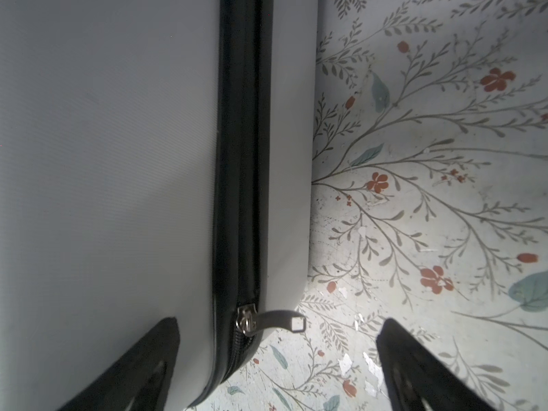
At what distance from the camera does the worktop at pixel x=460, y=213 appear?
15.2 cm
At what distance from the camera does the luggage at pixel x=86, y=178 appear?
7.2 cm
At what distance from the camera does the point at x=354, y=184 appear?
19.3 cm
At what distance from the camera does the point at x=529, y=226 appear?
13.3 cm
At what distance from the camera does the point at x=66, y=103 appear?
6.5 cm
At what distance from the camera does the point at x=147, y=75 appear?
8.0 cm
